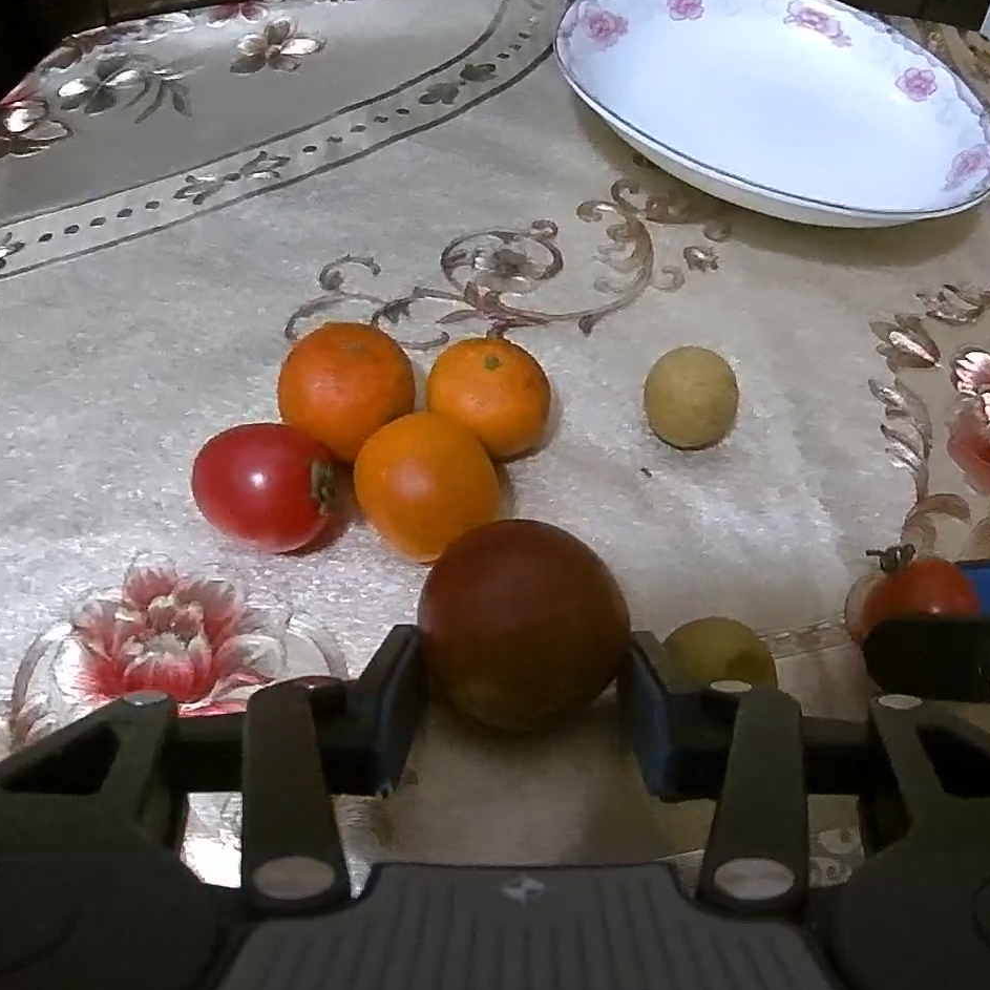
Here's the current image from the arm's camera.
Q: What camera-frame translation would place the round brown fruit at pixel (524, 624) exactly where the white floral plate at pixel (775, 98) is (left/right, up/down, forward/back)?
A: 4.3 inches to the right, then 7.2 inches up, then 6.5 inches forward
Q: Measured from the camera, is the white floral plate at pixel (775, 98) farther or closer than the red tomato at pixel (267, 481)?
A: farther
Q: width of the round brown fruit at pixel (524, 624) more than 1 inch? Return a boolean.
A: true
